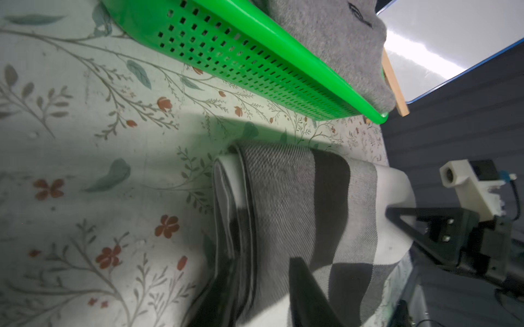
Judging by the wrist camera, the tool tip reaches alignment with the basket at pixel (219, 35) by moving up.
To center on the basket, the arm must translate left.
